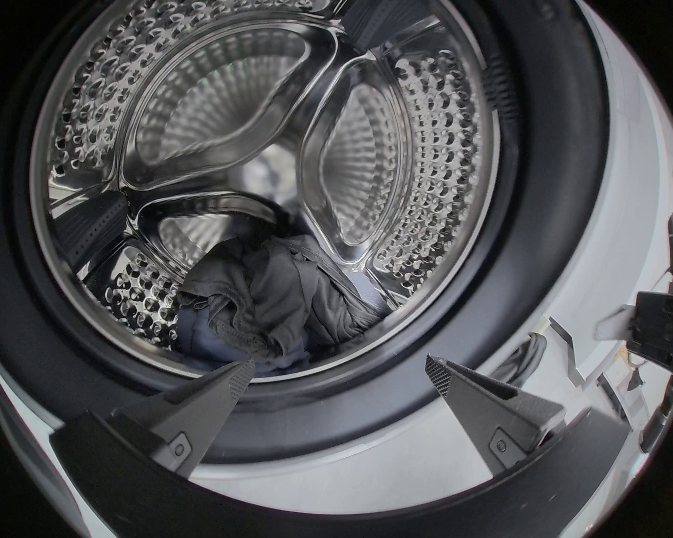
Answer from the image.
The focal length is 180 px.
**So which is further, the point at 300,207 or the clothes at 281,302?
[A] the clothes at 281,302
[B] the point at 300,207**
B

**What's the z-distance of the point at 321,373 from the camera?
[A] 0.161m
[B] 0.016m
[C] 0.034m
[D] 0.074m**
A

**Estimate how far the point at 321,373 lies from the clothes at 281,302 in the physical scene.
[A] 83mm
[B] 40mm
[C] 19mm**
A

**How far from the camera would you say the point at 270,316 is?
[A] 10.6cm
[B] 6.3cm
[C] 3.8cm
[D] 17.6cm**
D

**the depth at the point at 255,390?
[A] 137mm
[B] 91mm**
A

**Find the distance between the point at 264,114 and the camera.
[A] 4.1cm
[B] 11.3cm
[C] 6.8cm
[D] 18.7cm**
D

